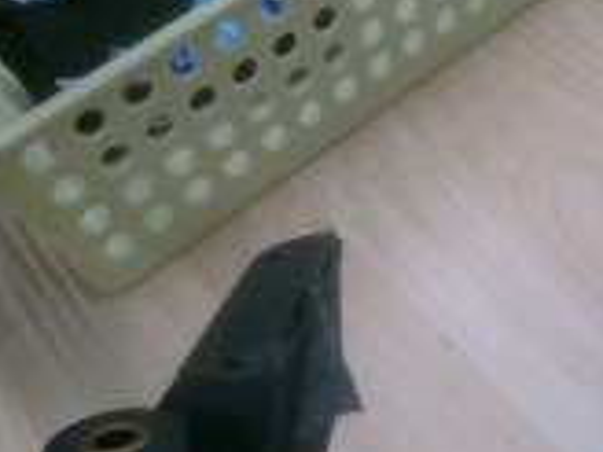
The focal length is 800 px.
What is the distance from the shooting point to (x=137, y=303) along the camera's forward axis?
27.6 cm

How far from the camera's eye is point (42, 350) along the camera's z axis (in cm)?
27.6

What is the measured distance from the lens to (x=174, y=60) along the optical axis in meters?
0.235

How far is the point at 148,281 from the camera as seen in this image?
0.919 ft

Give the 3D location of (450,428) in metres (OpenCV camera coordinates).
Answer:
(0.042, 0.057, 0.223)

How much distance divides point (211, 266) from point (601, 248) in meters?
0.128

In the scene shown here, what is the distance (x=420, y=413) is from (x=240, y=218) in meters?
0.097

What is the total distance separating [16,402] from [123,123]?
3.89 inches

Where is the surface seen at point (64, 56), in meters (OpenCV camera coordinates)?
(-0.085, -0.062, 0.317)

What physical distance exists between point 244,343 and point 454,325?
0.170m

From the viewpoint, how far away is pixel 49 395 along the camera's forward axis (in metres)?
0.266

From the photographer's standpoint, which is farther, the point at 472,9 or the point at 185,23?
the point at 472,9

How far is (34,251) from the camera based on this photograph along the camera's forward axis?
11.86 inches

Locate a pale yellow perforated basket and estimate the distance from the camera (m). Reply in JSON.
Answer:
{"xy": [409, 1], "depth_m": 0.267}

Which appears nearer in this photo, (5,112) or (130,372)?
(130,372)

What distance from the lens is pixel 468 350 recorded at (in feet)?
0.766

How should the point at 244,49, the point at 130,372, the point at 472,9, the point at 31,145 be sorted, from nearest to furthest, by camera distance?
the point at 31,145 → the point at 244,49 → the point at 130,372 → the point at 472,9

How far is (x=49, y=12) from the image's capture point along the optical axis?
1.069ft
